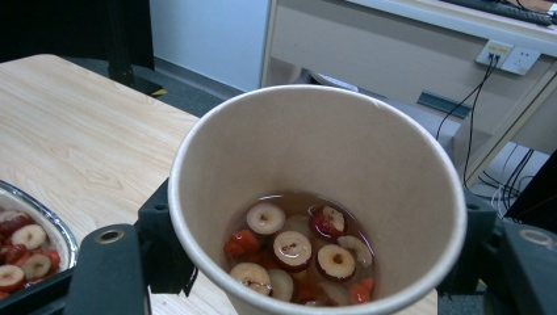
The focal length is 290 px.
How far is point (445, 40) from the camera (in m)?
1.125
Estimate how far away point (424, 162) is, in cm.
8.3
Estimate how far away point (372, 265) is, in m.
0.100
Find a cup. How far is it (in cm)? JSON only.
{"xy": [314, 139], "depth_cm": 11.9}
